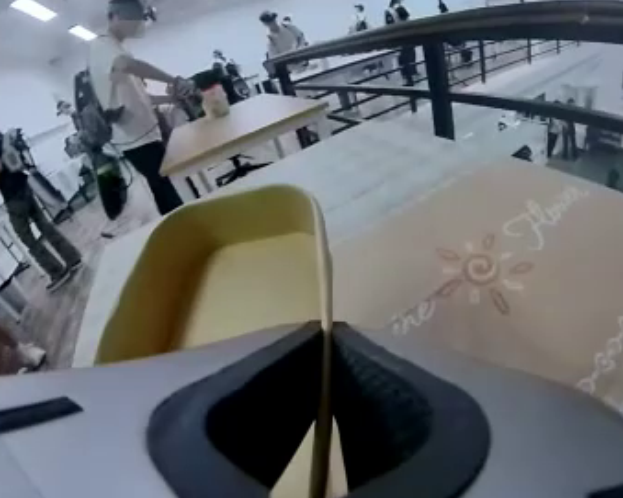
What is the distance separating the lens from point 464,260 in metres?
0.306

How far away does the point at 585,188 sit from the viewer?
303 millimetres

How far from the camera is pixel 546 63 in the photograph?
271.7 cm

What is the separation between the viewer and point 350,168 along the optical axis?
557mm

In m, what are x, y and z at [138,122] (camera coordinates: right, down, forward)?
(-0.953, -0.643, 1.270)

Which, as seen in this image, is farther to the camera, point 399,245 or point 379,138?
point 379,138

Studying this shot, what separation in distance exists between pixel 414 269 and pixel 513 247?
12.7 centimetres

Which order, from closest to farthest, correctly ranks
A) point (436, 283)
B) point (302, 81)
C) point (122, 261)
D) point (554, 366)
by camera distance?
1. point (554, 366)
2. point (436, 283)
3. point (122, 261)
4. point (302, 81)

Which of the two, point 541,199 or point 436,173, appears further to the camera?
point 436,173

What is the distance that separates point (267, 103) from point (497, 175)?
1.503 meters

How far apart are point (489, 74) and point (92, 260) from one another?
5048 millimetres

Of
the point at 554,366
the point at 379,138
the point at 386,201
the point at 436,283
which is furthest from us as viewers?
the point at 379,138

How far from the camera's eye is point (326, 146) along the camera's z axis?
689 millimetres

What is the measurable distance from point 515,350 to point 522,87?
3.944 metres

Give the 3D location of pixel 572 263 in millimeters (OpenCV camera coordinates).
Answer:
(291, 32, 243)

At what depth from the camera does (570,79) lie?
2.879 m

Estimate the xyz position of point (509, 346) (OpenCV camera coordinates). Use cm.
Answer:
(17.8, 9.7, 22.1)

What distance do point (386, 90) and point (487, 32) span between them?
1.737 feet

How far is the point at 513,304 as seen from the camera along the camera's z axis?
246 mm

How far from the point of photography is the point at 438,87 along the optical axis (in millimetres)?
691

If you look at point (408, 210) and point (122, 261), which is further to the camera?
point (122, 261)

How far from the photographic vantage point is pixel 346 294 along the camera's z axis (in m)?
0.328

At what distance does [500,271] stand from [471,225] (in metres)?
0.085
